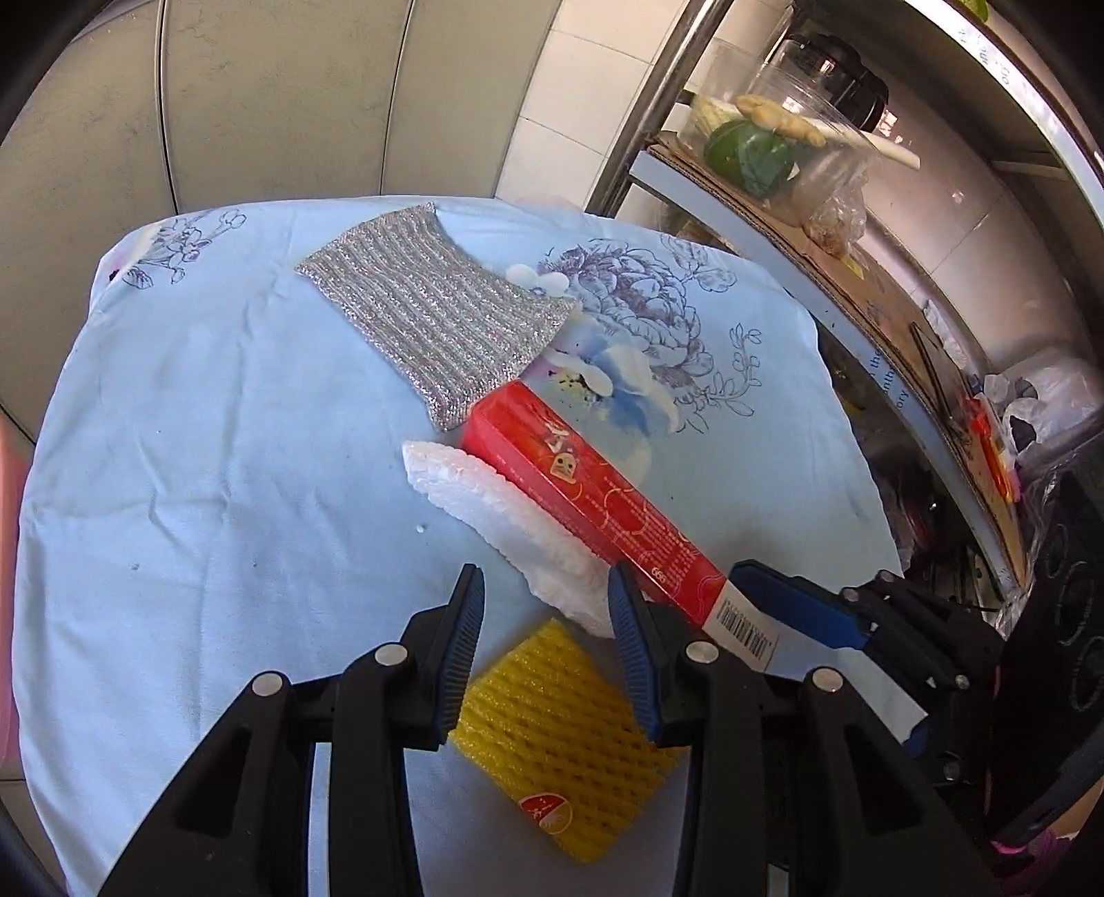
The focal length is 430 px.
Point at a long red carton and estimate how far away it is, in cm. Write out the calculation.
Position in the image: (515, 431)
Endpoints: (602, 558), (648, 501)
Apparent size = sqrt((648 - 602)**2 + (558 - 501)**2) = 73 px
Physical size ~ 2.4 cm
Distance = focal length * physical size / apparent size = 430 * 2.4 / 73 = 14.1 cm
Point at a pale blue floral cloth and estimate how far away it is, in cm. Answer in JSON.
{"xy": [224, 518], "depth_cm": 12.5}
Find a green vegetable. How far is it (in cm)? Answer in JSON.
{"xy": [753, 156], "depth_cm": 31.5}
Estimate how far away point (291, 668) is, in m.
0.113
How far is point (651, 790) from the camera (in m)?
0.116
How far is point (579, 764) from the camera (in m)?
0.115
